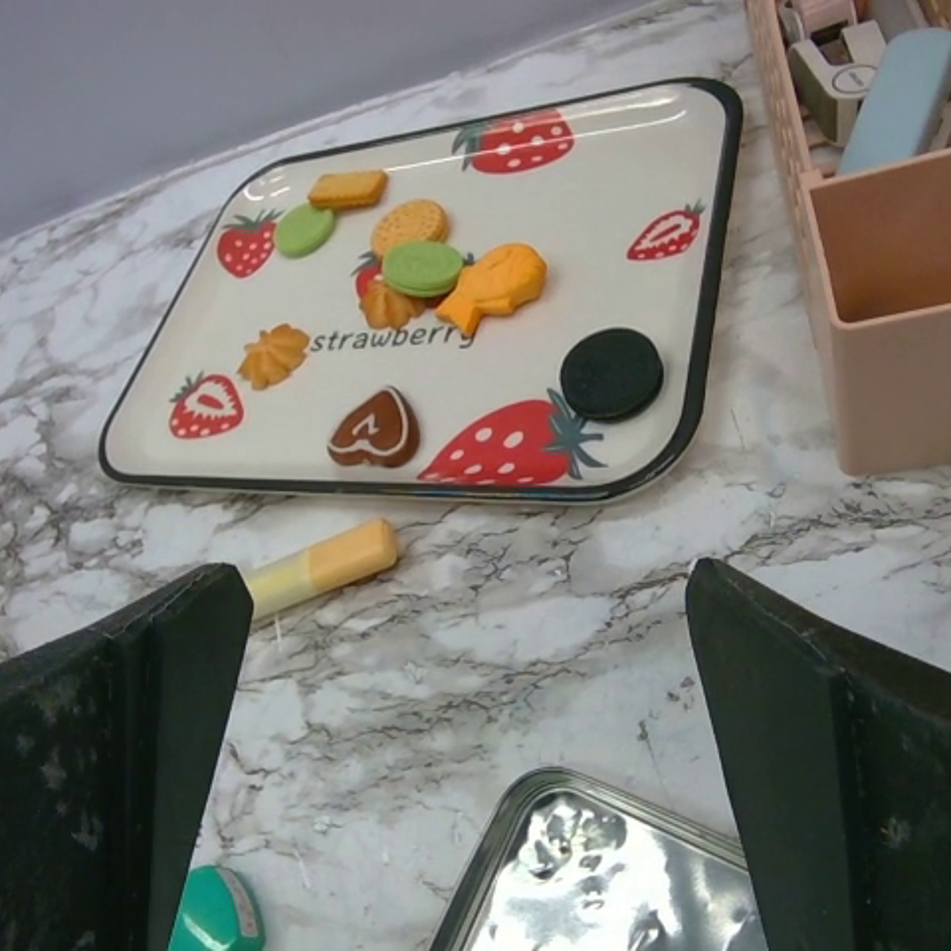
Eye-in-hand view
TCP-closest the teal block or the silver tin lid:
The silver tin lid
distance from fingertips to the strawberry tray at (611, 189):
33.4 cm
the orange flower L/R of the gripper:
Left
jaw tips to the orange fish forward along the gripper's axis:
25.1 cm
the brown heart distance along gripper axis:
18.9 cm
the yellow stick side relative to gripper (left/right):
Left
